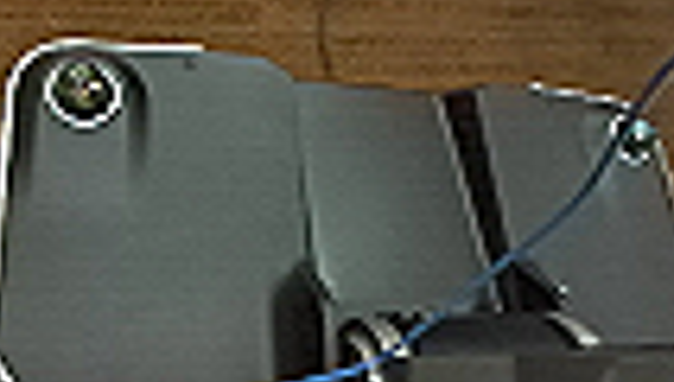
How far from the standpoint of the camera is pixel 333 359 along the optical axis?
14.86 inches

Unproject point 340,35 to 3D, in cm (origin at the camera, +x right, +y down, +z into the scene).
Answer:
(0.4, -23.3, 88.3)

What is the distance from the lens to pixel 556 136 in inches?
24.40

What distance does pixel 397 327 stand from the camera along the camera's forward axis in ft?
1.336

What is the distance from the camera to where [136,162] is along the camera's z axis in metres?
0.445

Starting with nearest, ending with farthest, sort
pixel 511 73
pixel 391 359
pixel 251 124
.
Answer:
1. pixel 391 359
2. pixel 251 124
3. pixel 511 73

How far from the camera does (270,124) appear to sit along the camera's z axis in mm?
491

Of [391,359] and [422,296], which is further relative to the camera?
[422,296]

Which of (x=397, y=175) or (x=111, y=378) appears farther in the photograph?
(x=397, y=175)

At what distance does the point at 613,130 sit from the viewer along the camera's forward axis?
649 mm

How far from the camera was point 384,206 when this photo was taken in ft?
1.791

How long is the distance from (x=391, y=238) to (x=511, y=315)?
0.459 ft

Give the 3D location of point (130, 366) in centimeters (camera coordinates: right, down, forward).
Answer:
(-14.5, 12.3, 39.1)

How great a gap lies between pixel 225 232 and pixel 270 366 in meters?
0.108

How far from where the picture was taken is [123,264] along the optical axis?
0.415 m

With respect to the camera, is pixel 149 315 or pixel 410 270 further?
pixel 410 270

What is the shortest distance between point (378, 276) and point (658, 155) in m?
0.370

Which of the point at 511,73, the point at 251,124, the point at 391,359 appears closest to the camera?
the point at 391,359

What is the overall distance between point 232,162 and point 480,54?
0.628 m

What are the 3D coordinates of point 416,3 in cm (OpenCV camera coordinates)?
(12.7, -30.1, 95.8)

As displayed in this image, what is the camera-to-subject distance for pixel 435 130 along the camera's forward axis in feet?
1.993

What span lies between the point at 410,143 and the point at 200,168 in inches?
8.83

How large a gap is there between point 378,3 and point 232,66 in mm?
506
